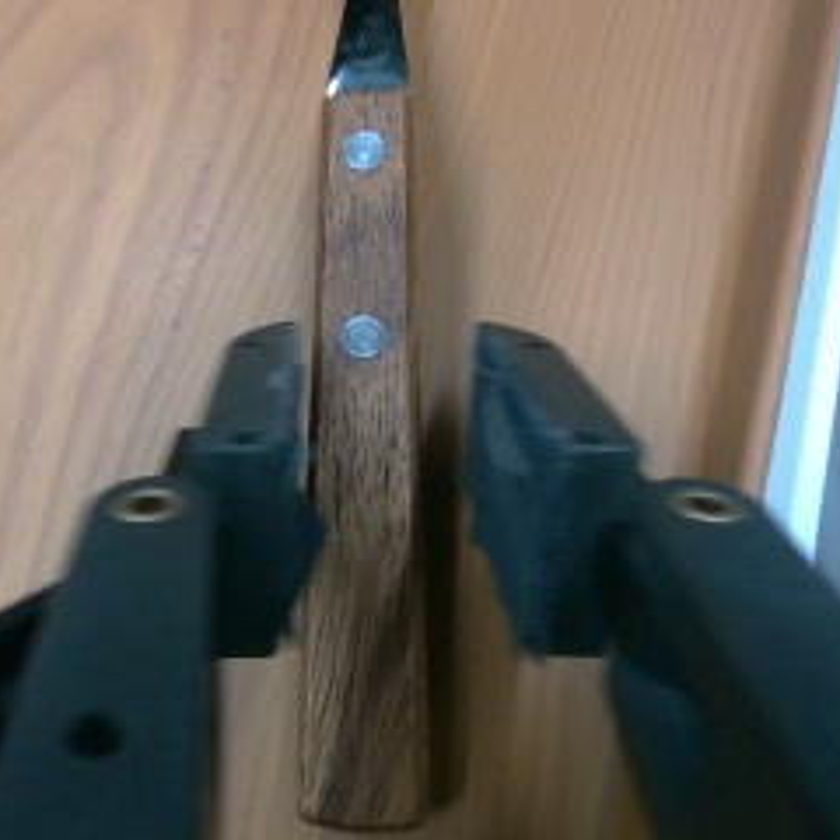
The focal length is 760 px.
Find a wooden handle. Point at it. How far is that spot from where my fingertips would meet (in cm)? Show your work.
Where the fingertips would meet: pixel (369, 387), depth ≈ 10.8 cm
Wooden handle: pixel (365, 698), depth ≈ 8.5 cm
Ahead = object depth − fingertip depth = 8.5 − 10.8 = -2.3 cm
Right of the fingertips ≈ -0.1 cm
Down from the fingertips ≈ 3.6 cm
Straight-line distance = √(ahead² + right² + down²) = √((-2.3)² + (-0.1)² + 3.6²) = 4.3 cm
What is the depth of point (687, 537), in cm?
6.8
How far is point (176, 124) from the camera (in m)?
0.136
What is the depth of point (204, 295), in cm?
12.4
